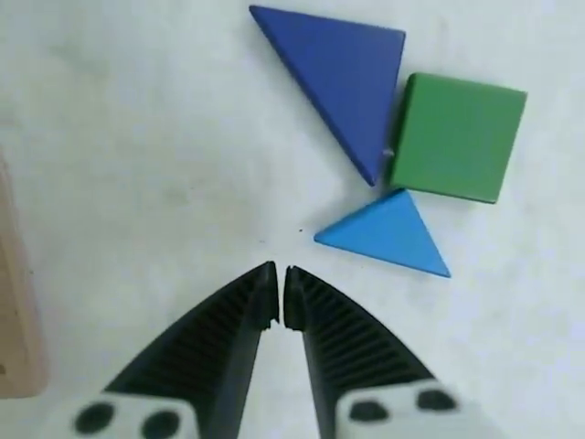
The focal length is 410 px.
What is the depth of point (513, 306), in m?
0.149
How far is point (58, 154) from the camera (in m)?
0.141
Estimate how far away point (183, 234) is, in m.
0.146
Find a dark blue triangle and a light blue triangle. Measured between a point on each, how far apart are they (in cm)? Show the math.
Dark blue triangle: pixel (343, 68), depth ≈ 12.8 cm
Light blue triangle: pixel (389, 235), depth ≈ 13.7 cm
Offset across the image ≈ 5.5 cm
Depth offset = 13.7 - 12.8 = 0.9 cm
Total distance = sqrt(offset across the image^2 + depth offset^2) = sqrt(5.5^2 + 0.9^2) = 5.6 cm
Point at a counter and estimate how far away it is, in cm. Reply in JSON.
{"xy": [137, 137], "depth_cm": 14.0}
